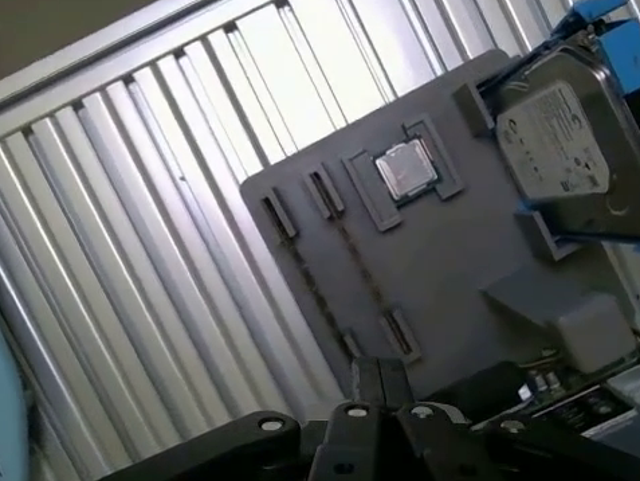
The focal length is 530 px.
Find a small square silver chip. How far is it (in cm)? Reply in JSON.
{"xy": [408, 172], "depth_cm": 35.1}
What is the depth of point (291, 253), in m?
0.36
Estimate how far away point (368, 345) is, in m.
0.37
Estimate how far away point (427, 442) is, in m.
0.10
